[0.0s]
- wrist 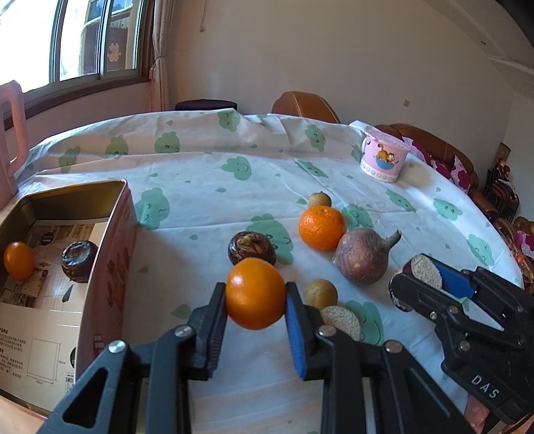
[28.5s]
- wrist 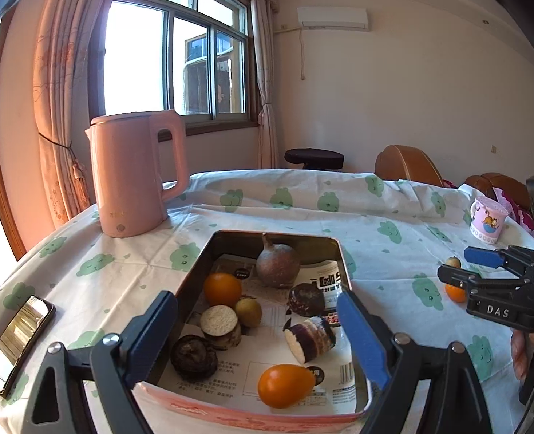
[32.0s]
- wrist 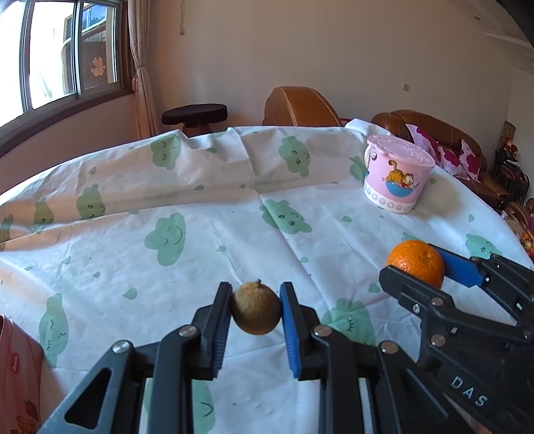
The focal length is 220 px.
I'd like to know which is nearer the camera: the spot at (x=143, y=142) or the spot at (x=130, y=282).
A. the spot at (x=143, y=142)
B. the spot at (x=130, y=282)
B
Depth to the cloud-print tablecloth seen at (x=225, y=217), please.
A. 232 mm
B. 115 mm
A
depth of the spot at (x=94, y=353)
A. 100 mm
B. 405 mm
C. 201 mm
A
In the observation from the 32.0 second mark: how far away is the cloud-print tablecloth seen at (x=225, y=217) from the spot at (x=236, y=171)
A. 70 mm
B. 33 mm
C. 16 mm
A
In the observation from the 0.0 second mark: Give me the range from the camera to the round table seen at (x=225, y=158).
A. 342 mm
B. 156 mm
A
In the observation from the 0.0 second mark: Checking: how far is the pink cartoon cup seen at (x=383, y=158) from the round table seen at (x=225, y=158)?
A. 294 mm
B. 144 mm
A
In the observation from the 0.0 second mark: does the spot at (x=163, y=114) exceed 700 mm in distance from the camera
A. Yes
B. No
B
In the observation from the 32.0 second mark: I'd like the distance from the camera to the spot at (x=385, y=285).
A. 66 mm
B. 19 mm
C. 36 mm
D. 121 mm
D
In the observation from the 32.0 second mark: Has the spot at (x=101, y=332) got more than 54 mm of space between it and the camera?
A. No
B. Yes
B
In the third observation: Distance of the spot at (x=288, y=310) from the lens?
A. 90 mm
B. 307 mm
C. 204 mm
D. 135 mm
A
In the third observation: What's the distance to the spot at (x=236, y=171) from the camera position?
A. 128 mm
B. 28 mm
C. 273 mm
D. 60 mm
C
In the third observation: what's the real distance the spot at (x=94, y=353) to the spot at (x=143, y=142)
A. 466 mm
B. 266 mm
B
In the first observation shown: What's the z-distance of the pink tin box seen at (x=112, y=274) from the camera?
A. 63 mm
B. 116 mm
B
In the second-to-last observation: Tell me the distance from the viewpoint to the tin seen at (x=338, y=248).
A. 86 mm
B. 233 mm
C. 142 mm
B
